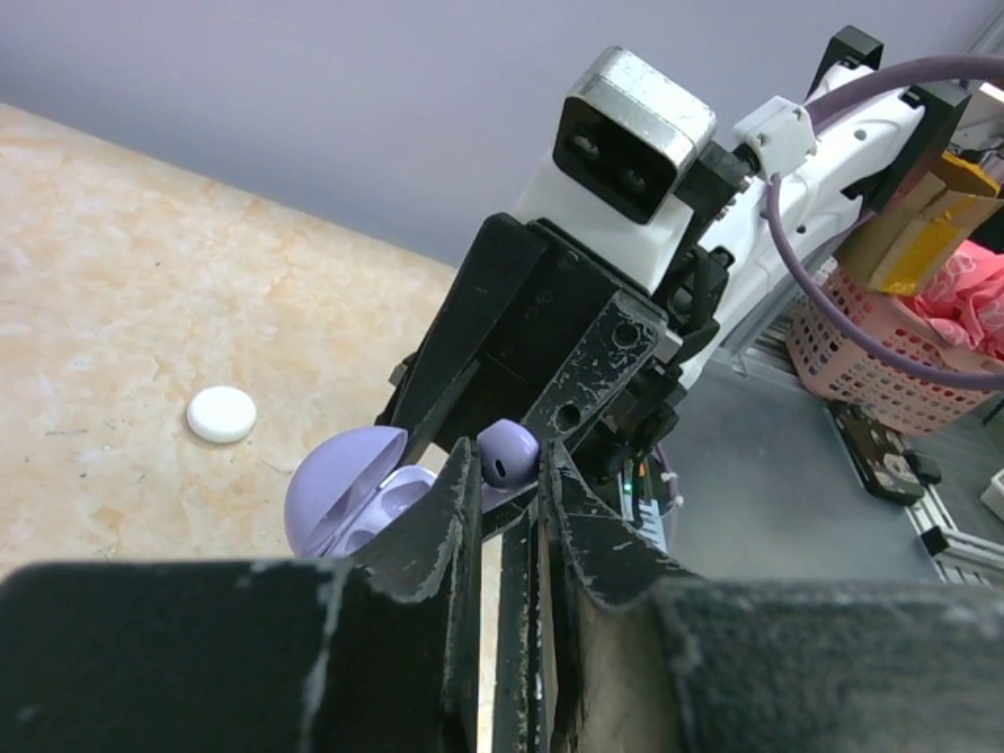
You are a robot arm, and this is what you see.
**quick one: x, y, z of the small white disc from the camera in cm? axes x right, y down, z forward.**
(-21.9, 2.8, 46.3)

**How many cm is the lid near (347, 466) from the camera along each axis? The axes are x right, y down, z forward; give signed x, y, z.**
(-4.2, 2.3, 16.0)

